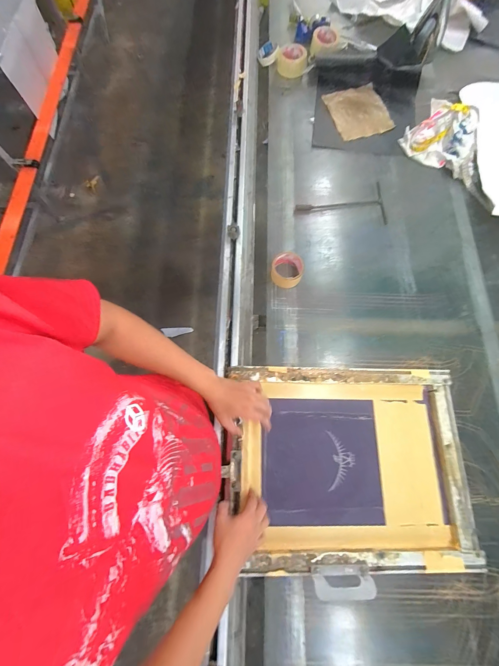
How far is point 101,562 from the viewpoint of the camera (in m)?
0.220

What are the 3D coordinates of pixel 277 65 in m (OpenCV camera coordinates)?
(0.101, -0.972, 0.981)

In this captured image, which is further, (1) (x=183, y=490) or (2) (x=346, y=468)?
(2) (x=346, y=468)

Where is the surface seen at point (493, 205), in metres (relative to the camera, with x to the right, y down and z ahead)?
(0.697, -0.362, 0.768)

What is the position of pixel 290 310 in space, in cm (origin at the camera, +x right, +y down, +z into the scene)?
(11.5, -6.2, 75.2)

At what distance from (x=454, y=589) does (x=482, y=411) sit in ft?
1.262

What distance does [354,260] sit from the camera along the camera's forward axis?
791mm

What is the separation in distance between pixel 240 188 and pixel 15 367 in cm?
81.9

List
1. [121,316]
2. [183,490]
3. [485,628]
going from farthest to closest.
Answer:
1. [485,628]
2. [121,316]
3. [183,490]

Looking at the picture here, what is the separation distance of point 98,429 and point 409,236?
3.024ft

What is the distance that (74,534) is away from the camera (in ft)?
0.667

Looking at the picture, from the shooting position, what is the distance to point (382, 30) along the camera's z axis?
985 millimetres

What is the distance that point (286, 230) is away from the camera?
826mm

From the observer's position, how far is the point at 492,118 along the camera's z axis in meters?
0.864

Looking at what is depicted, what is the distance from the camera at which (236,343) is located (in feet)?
2.317

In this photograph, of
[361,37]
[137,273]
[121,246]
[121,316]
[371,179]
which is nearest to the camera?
[121,316]

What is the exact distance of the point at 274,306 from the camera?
75.8 cm

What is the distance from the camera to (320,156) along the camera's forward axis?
2.942ft

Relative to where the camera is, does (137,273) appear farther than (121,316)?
Yes

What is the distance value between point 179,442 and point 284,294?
52.3 centimetres

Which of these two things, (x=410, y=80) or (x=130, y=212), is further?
(x=130, y=212)

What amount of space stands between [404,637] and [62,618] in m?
0.706

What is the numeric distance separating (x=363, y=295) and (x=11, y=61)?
1.798m
